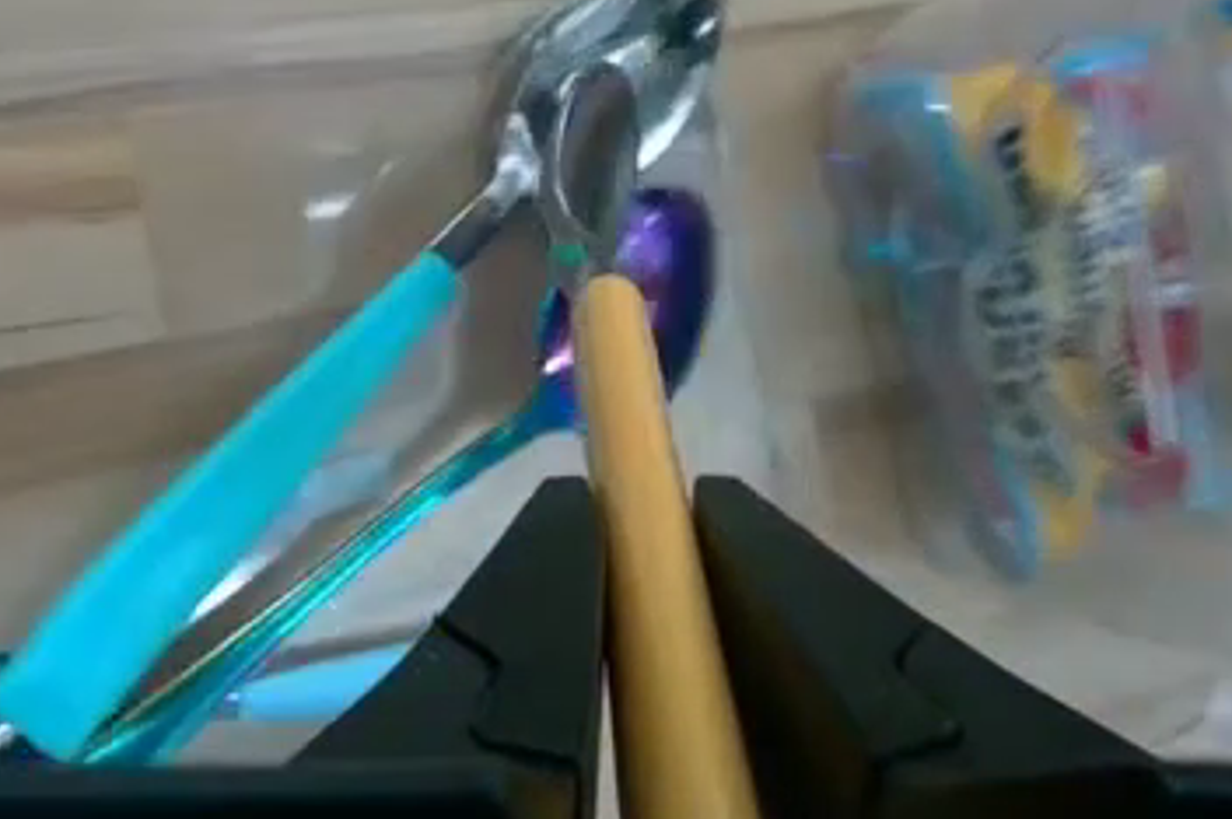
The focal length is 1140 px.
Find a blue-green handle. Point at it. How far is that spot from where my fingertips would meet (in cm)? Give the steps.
Where the fingertips would meet: pixel (647, 523), depth ≈ 11.0 cm
Blue-green handle: pixel (117, 617), depth ≈ 19.4 cm
Forward = object depth − fingertip depth = 19.4 − 11.0 = 8.4 cm
Right of the fingertips ≈ -8.3 cm
Down from the fingertips ≈ 3.1 cm
Straight-line distance = √(forward² + right² + down²) = √(8.4² + (-8.3)² + 3.1²) = 12.2 cm
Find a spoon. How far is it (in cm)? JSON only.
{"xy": [666, 257], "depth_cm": 25.7}
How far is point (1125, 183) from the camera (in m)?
0.247
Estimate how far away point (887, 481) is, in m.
0.292
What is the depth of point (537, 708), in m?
0.063
